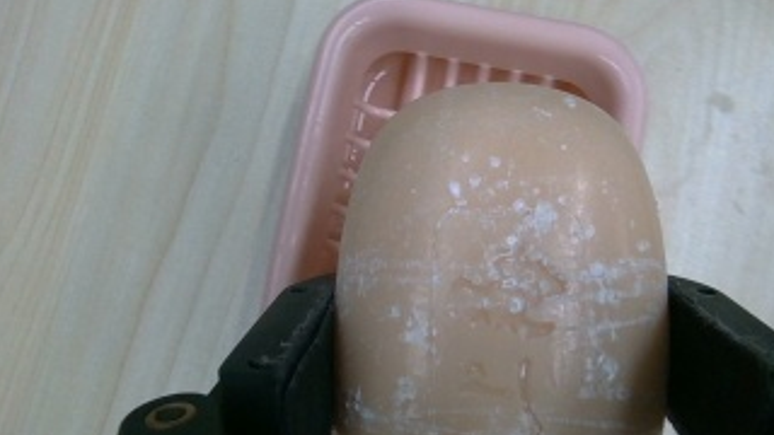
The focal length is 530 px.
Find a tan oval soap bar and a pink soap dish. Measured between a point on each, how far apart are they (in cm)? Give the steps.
Tan oval soap bar: at (501, 283), depth ≈ 7.5 cm
Pink soap dish: at (412, 44), depth ≈ 13.8 cm
Difference across the image ≈ 6.5 cm
Depth difference = 13.8 - 7.5 = 6.3 cm
Straight-line distance = √(difference across the image² + depth difference²) = √(6.5² + 6.3²) = 9.1 cm
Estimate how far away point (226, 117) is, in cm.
16.4
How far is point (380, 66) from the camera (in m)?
0.14
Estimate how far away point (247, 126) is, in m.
0.16
